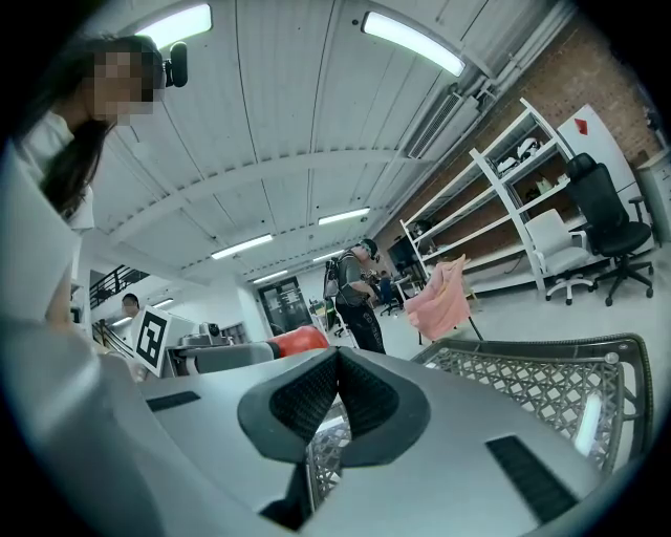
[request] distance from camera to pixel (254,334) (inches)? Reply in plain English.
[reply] In camera coordinates, pixel (254,334) has a depth of 165.0 inches.
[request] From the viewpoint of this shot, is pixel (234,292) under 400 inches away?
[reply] yes
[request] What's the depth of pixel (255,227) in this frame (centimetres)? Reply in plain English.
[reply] The distance between the lens and pixel (255,227) is 302.2 centimetres.
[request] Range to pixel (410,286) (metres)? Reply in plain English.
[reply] The distance from the camera to pixel (410,286) is 4.444 metres.
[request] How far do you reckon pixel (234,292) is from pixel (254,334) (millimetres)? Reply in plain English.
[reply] Taking depth into account, pixel (234,292) and pixel (254,334) are 1378 millimetres apart.
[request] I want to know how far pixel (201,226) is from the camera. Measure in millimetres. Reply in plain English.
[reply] Measured from the camera, pixel (201,226) is 2249 millimetres away.
